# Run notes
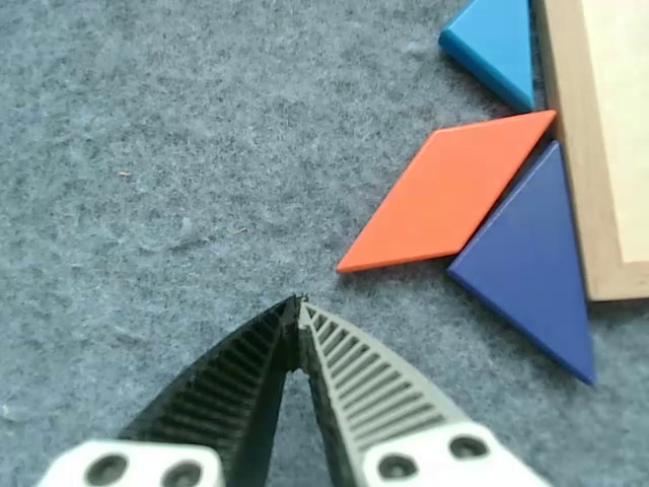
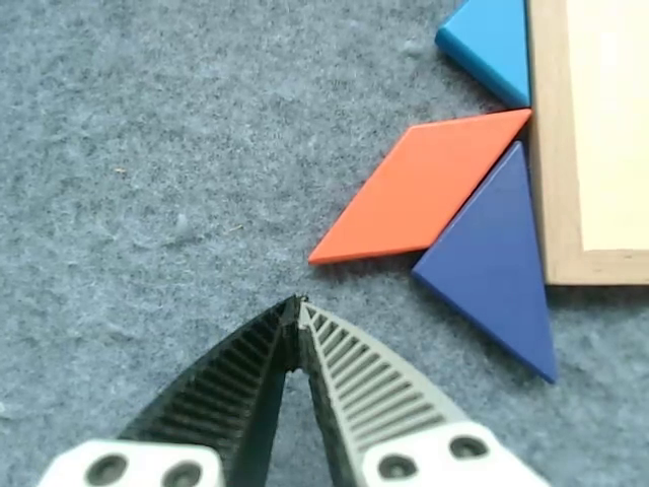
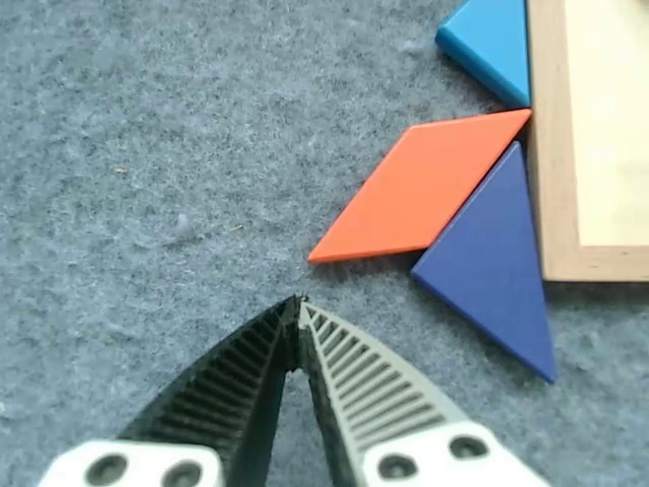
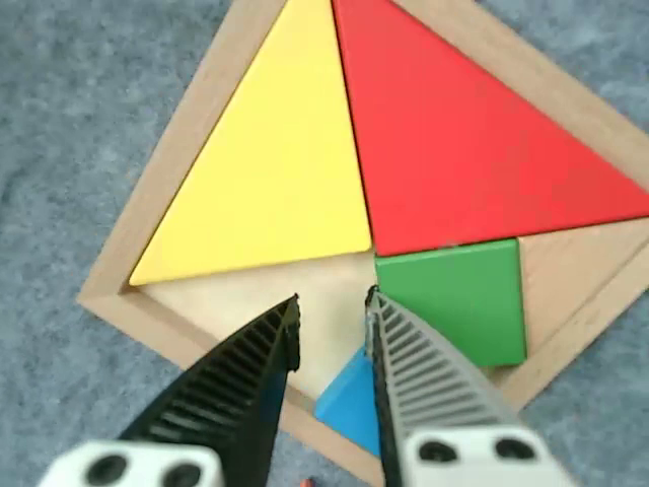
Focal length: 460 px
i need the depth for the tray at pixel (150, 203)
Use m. Roughly 0.120 m.
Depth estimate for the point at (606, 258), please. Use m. Around 0.113 m.
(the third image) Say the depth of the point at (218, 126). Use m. I'd estimate 0.145 m.
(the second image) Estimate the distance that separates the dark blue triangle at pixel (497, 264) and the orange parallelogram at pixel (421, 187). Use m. Roughly 0.029 m.
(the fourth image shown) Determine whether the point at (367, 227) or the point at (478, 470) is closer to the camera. I'd say the point at (478, 470).
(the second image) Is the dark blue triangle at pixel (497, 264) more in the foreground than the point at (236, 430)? No
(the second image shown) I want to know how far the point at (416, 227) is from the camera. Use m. I'd estimate 0.125 m.
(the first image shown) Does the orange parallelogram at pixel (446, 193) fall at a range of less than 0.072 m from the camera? No
